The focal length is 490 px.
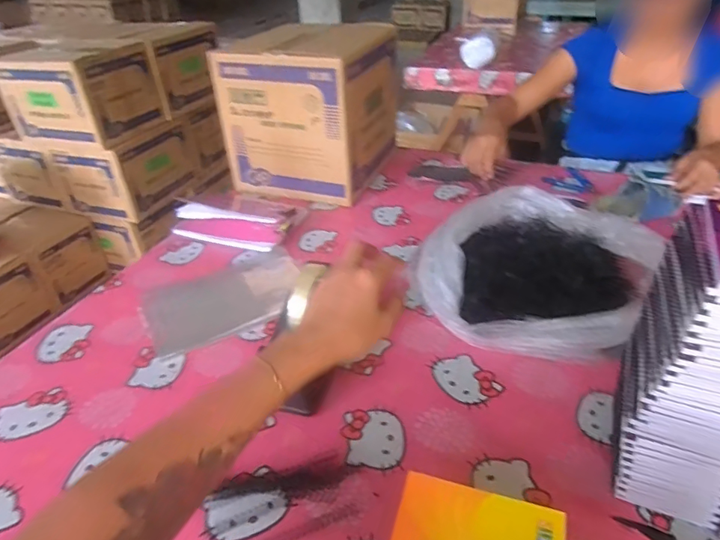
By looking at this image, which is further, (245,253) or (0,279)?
(0,279)

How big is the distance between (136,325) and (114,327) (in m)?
0.05

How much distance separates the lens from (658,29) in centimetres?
112.6

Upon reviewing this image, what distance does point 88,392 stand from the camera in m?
0.65

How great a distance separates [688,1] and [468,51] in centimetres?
105.0

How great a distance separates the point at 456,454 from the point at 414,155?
86.8 cm

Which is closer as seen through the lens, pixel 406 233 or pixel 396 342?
pixel 396 342

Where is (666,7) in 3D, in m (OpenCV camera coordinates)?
(0.691, -0.591, 1.103)

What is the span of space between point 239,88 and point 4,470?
768mm

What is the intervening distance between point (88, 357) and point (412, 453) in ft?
1.58

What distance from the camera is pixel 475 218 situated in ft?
2.55

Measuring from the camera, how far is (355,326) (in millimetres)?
435

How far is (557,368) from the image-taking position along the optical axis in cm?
63.9

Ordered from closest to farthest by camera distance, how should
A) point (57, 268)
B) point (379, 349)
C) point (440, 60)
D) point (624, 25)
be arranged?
point (379, 349), point (624, 25), point (57, 268), point (440, 60)

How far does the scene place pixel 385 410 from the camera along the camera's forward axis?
0.60 meters

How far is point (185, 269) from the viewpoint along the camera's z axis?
88.6cm

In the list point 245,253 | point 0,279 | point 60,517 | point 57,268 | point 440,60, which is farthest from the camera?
point 440,60

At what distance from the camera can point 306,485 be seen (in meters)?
0.52

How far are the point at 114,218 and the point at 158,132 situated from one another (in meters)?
0.43

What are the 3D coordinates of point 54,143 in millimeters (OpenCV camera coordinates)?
(-1221, -507, 1954)

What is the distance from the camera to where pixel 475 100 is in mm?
2232

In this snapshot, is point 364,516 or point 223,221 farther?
point 223,221

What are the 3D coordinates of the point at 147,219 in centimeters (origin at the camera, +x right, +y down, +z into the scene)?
(-90.6, -21.5, 208.3)
